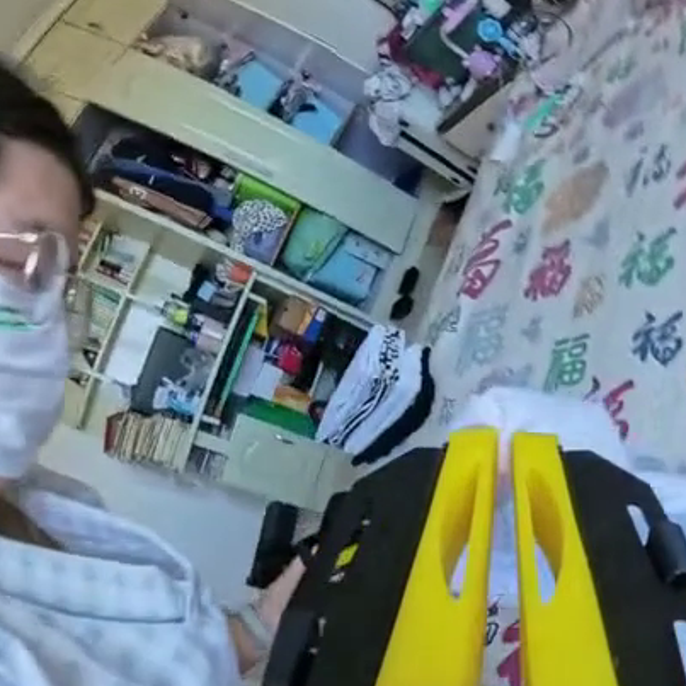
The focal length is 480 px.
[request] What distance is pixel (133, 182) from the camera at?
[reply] Pixel (133, 182) sits 2931 mm from the camera.
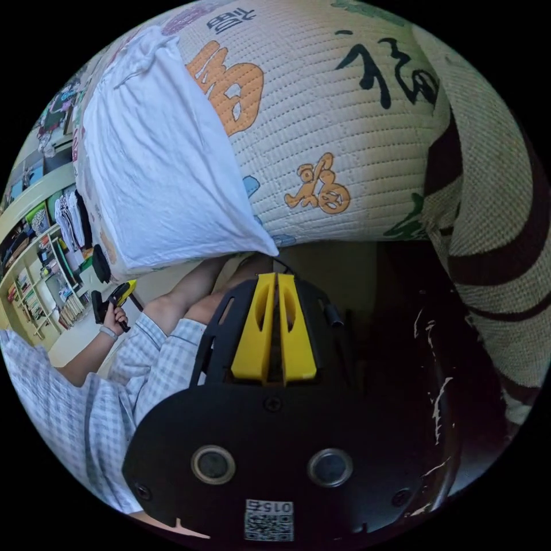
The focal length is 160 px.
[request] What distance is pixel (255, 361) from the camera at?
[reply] Pixel (255, 361) sits 63 mm from the camera.
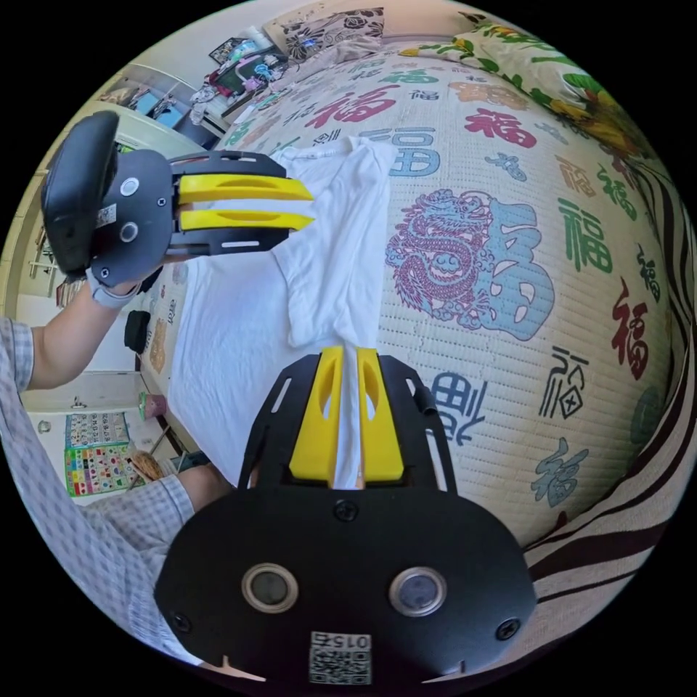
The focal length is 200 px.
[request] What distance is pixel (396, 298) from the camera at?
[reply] Pixel (396, 298) sits 221 mm from the camera.
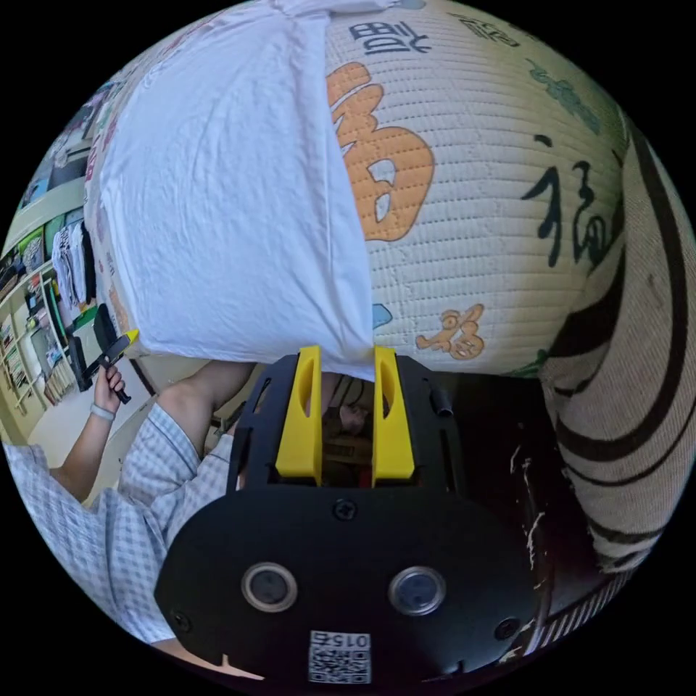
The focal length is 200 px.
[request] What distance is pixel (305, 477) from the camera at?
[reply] Pixel (305, 477) sits 59 mm from the camera.
